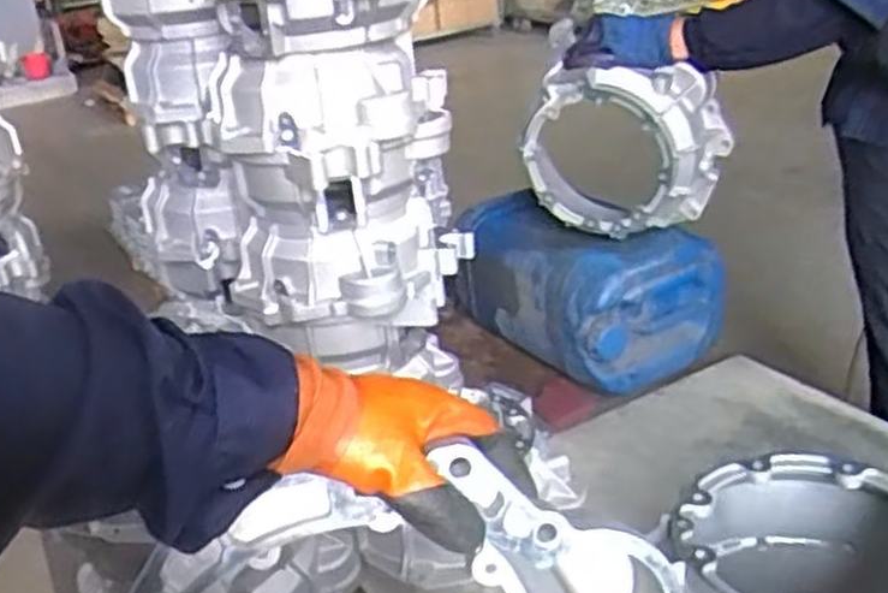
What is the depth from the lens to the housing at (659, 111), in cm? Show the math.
Edge pixels: (519, 147), (734, 147)
Actual size across the line of sight ≈ 34.1 cm
Size in pixels = 734 - 519 = 215 px
Focal length ≈ 940 px
Depth = focal length × actual size / size in pixels = 940 × 34.1 / 215 = 149.1 cm
